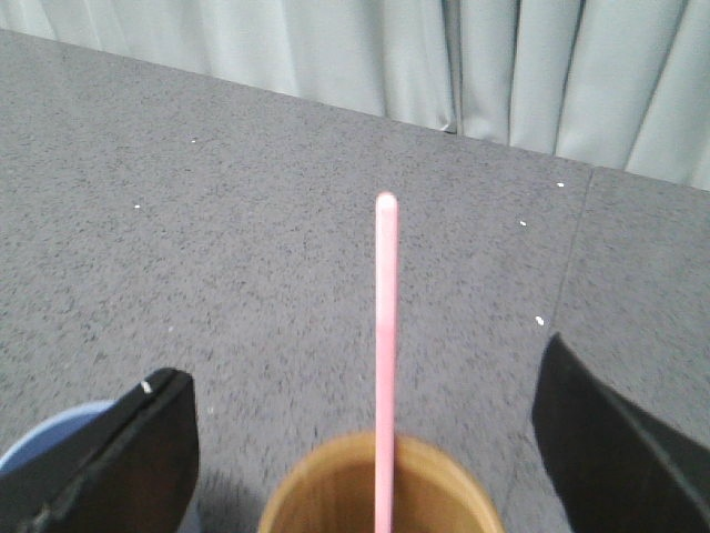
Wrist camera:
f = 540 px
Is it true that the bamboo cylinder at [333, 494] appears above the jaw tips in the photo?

no

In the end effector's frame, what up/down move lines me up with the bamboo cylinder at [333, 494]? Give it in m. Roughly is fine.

0.09 down

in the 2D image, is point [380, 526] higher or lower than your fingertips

lower

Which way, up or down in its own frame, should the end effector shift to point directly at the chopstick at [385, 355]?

down

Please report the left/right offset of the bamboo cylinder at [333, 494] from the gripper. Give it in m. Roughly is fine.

0.01 left

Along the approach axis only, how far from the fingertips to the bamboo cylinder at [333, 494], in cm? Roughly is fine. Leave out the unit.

7

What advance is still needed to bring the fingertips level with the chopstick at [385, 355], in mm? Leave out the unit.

72

